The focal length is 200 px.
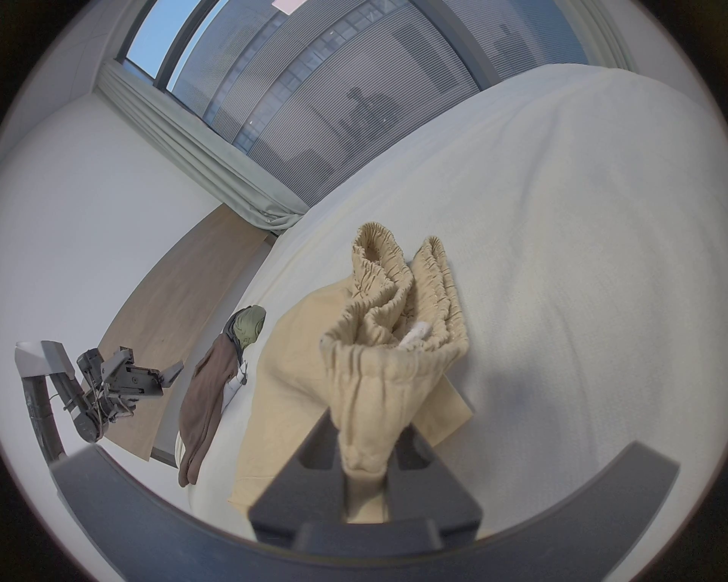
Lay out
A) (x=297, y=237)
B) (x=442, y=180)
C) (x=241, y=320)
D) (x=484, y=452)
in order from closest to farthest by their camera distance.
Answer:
1. (x=484, y=452)
2. (x=442, y=180)
3. (x=241, y=320)
4. (x=297, y=237)

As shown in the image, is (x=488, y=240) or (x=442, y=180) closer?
(x=488, y=240)

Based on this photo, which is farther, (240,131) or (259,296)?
(240,131)

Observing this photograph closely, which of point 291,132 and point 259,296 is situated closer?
point 259,296

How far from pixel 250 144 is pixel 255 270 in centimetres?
82.8

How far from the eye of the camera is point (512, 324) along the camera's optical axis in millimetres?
102

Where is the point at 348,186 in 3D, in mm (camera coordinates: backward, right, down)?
(-779, -61, -449)

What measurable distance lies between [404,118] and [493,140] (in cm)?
94.1

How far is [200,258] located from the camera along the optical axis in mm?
876

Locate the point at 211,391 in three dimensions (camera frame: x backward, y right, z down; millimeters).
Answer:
(-348, -346, 225)

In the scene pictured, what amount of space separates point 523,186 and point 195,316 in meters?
1.172

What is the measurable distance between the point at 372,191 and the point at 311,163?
88.9cm

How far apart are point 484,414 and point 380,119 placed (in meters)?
1.289

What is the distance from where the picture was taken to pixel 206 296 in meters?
0.842

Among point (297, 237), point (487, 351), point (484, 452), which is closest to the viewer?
point (484, 452)

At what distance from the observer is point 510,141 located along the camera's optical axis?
20.4 centimetres

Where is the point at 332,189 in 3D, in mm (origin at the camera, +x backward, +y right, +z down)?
(-1194, -198, -675)

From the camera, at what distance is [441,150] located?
0.348 meters

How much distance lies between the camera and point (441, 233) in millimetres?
197

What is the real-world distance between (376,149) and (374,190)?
2.603 feet

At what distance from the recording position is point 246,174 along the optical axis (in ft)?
3.195

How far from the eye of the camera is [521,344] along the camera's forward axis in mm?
92

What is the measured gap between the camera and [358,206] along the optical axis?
0.466 m
